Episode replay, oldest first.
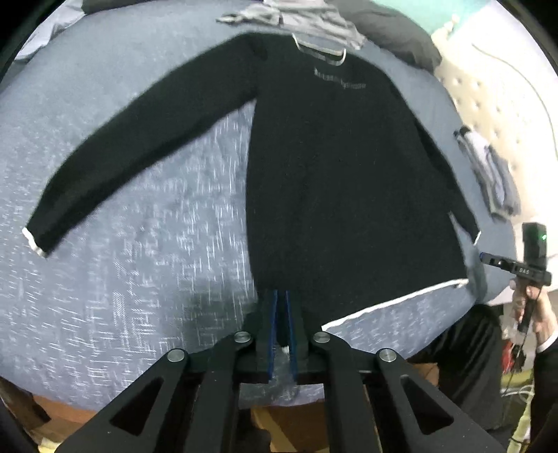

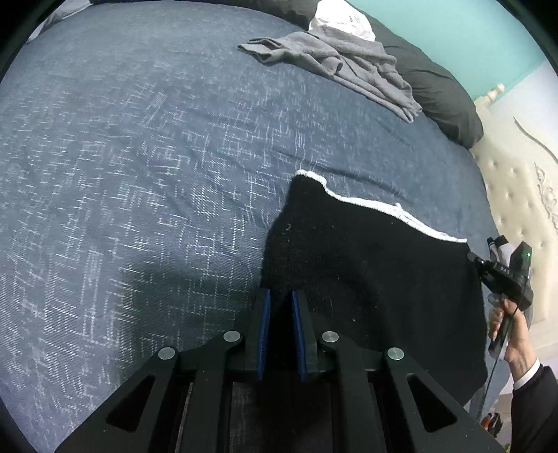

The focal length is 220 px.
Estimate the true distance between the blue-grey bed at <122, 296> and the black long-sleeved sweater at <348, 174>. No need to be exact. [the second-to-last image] It comes to 288 mm.
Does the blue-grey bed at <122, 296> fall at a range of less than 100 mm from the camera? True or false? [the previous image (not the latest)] False
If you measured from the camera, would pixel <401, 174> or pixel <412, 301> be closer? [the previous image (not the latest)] Pixel <412, 301> is in front.
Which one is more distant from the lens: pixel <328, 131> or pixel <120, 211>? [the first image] Pixel <328, 131> is the more distant one.
